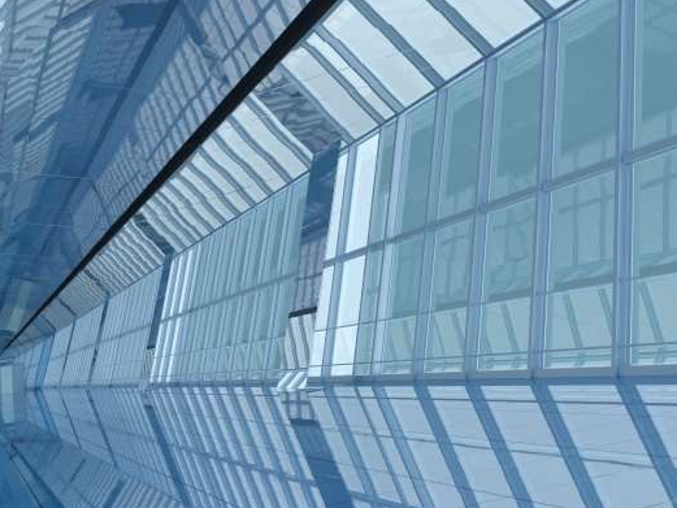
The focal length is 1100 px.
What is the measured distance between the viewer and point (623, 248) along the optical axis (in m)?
12.7

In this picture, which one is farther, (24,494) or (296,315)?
(296,315)

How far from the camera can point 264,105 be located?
14.0 m

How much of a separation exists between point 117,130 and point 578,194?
2659 centimetres

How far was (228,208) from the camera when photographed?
2921 centimetres

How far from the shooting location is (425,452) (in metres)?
8.47

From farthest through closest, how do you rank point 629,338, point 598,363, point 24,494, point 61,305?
1. point 61,305
2. point 598,363
3. point 629,338
4. point 24,494

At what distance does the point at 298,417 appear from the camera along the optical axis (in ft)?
46.3

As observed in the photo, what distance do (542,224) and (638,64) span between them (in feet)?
95.7

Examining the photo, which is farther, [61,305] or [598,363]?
[61,305]

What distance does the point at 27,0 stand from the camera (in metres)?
9.55

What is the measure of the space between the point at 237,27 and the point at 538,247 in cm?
601

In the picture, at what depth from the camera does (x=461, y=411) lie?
1134 cm

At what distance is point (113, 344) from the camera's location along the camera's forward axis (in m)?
57.0

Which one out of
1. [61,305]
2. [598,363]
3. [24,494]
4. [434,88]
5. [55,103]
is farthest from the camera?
[61,305]

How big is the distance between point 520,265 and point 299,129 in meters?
21.1

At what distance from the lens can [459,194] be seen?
38944 millimetres

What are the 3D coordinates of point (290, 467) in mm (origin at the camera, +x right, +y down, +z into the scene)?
(-355, 1496, 8978)

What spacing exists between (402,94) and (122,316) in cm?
4148

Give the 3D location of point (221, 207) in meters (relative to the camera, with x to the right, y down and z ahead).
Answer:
(-2.89, -1.16, 28.05)

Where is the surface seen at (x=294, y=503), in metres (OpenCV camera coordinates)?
(-0.25, 1.36, 7.04)

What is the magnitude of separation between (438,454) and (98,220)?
616 inches

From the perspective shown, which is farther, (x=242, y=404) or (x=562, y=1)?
(x=242, y=404)
